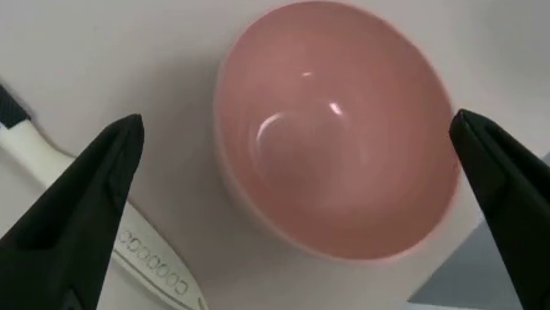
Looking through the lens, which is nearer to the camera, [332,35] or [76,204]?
[76,204]

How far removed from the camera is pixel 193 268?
238mm

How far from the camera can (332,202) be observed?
270 millimetres

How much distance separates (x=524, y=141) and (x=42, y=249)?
0.398 metres

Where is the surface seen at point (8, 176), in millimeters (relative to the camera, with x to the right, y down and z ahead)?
(-147, 12, 220)

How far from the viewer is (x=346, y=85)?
28.5 centimetres

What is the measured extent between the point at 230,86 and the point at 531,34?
14.38 inches

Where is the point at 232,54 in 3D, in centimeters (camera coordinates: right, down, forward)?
(-2.3, -5.2, 21.1)

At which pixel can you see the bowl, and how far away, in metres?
(337, 126), 0.290 metres

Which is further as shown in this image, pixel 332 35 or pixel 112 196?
pixel 332 35

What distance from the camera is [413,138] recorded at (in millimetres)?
267

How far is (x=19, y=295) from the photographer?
69 millimetres

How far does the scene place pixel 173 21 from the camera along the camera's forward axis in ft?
0.928

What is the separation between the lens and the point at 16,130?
0.712 feet

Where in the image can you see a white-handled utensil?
[61,164]

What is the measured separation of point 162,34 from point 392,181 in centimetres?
18.3

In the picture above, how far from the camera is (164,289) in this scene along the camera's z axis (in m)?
0.225

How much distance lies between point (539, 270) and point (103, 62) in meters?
0.252

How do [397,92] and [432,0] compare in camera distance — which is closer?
[397,92]
